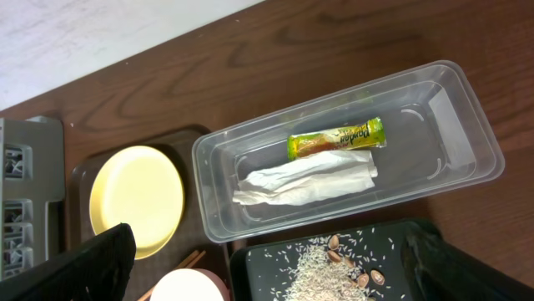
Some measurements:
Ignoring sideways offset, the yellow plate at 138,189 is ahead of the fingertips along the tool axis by 32.8 cm.
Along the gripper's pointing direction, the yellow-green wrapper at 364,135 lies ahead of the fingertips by 26.8 cm.
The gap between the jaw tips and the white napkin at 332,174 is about 27.8 cm.
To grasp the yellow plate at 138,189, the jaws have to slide left.
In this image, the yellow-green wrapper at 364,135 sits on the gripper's right.
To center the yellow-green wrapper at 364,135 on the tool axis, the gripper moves 13.2 cm right and 6.2 cm down.
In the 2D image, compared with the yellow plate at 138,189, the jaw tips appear lower.
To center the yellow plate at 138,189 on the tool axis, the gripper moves 22.4 cm left and 18.9 cm down.
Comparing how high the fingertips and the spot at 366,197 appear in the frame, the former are lower.
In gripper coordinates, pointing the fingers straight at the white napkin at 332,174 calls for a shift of 8.8 cm right and 10.7 cm down.
